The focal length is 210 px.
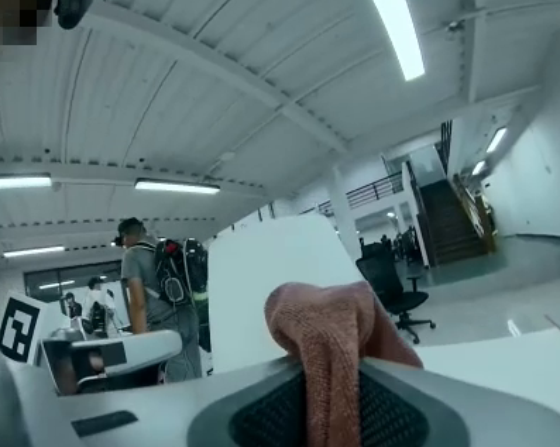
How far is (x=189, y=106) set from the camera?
213.6cm

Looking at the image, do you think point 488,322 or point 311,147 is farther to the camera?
point 311,147

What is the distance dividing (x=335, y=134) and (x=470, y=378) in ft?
10.77

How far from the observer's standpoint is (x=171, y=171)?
3197 millimetres

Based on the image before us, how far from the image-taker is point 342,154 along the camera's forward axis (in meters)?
3.44

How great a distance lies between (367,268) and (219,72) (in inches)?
96.73

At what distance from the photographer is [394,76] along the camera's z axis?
79.54 inches

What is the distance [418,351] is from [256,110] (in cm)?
266.8

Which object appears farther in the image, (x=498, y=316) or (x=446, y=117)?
(x=446, y=117)

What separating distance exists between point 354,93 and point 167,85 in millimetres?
1993

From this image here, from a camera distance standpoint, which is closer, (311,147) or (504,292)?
(504,292)

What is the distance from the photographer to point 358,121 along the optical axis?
9.425ft

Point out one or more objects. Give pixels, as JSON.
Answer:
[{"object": "cloth", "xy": [326, 391]}, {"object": "shade", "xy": [267, 286]}]

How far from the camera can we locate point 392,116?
2.77 m

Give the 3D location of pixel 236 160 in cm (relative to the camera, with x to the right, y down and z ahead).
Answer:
(-69.2, -98.4, 337.4)

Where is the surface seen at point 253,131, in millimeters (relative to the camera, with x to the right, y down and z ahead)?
(-368, -1174, 2737)

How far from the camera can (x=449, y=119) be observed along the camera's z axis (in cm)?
243.3

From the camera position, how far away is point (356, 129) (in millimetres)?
3036
